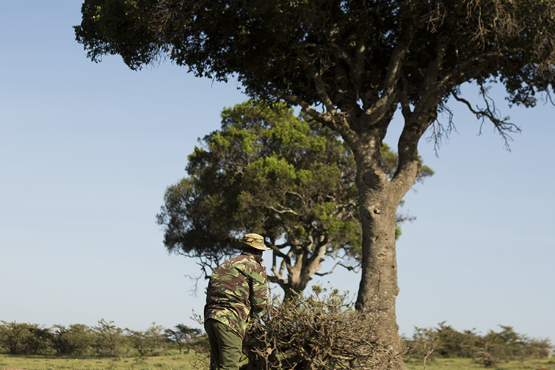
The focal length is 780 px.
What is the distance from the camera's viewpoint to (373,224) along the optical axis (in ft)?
56.6

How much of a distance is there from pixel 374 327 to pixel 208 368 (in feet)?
12.7

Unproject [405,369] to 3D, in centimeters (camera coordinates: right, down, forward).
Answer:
(265, 380, 1608)

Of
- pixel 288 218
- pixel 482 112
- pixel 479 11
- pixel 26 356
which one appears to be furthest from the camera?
pixel 288 218

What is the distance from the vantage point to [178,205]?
1583 inches

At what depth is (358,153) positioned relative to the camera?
57.6 feet

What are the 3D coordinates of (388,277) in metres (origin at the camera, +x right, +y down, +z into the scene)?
(2.43, 2.00, 16.91)

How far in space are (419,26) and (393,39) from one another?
1.69m

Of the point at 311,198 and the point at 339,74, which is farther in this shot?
the point at 311,198

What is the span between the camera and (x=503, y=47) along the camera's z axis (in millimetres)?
16872

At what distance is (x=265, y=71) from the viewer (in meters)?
19.0

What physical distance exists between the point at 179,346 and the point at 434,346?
18383 mm

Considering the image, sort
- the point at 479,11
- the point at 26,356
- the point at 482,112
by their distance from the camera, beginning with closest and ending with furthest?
1. the point at 479,11
2. the point at 482,112
3. the point at 26,356

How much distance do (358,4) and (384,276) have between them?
6119mm

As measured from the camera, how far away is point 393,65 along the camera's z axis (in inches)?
682

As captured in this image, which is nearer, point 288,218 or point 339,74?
point 339,74

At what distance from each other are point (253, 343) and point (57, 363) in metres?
14.4

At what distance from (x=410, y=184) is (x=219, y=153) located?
68.6 ft

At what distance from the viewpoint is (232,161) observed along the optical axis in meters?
37.7

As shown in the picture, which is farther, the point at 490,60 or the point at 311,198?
the point at 311,198

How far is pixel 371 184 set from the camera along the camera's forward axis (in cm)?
1730

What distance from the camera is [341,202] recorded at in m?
36.3

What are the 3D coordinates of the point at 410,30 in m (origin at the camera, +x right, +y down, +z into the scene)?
(2.97, -3.47, 17.12)
